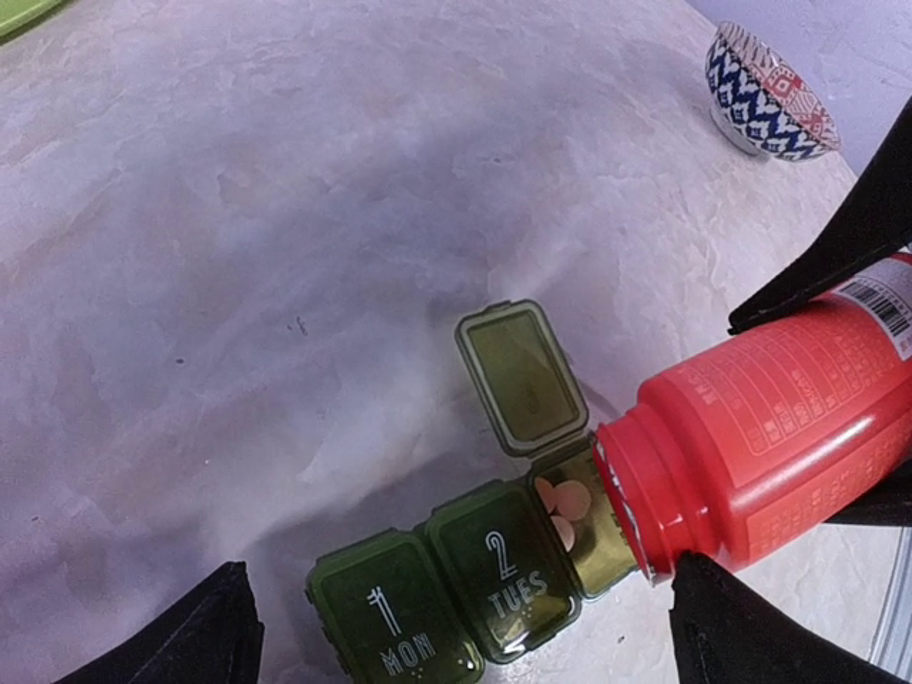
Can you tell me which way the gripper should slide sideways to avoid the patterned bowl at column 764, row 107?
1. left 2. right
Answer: 1
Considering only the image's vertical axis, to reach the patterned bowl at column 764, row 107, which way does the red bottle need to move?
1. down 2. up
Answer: 2
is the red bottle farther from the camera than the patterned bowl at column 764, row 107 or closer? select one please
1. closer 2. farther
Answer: 1
